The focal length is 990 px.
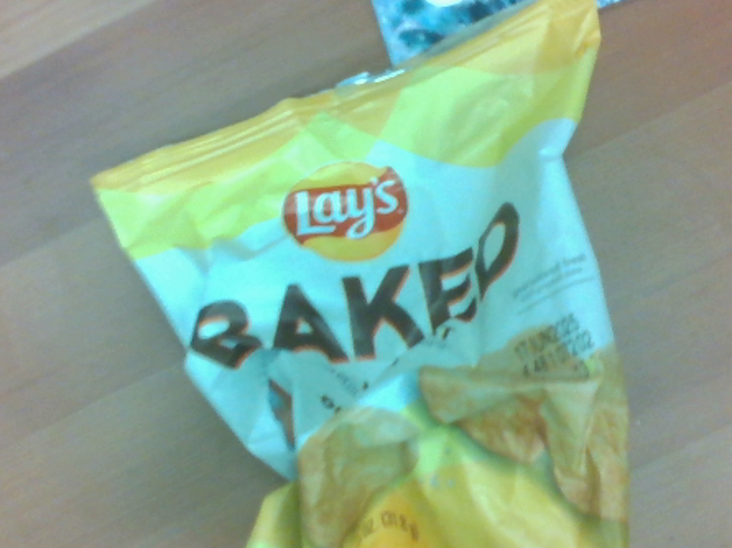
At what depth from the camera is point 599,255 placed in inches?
10.67

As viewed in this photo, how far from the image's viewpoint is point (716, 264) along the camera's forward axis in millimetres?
274

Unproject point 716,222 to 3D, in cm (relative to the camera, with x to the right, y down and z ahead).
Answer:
(9.4, -1.4, 27.3)

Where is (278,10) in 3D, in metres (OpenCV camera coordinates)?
(-0.022, -0.068, 0.256)

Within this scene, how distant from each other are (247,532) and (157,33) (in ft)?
0.443

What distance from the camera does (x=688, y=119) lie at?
0.268m

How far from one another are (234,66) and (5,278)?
0.081 metres

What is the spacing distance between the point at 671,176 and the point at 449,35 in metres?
0.071

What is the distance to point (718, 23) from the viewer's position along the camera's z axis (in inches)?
10.42

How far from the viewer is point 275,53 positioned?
257 mm

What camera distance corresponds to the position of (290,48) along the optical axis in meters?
0.257

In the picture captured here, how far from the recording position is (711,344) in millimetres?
278

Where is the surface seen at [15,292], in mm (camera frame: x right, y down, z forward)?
(-91, 5, 258)

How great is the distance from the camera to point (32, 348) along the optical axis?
0.854 ft

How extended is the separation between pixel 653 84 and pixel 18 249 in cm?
17.1

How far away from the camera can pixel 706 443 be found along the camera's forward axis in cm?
28.1

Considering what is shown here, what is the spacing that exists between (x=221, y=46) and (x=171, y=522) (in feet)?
0.420

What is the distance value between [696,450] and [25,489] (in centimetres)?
18.3
